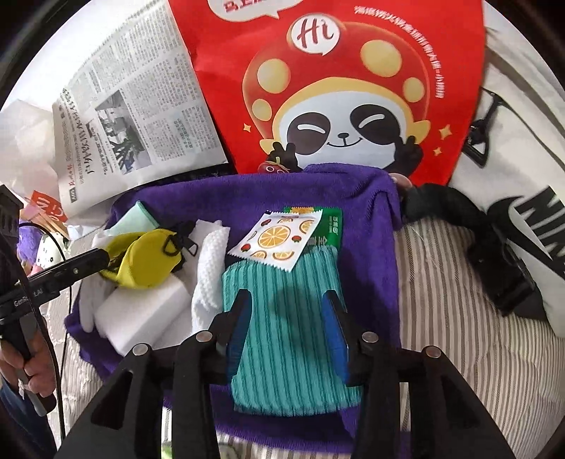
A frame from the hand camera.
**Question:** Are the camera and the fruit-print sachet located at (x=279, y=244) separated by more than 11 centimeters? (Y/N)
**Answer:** Y

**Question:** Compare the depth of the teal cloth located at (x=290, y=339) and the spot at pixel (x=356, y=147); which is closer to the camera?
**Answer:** teal cloth located at (x=290, y=339)

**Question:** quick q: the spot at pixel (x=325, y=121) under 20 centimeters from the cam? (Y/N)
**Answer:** Y

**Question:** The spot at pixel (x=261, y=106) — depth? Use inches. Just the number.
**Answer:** 5.9

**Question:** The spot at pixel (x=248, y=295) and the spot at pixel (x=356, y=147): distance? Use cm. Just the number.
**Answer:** 14.2

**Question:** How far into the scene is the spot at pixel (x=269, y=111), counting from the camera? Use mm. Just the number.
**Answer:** 154

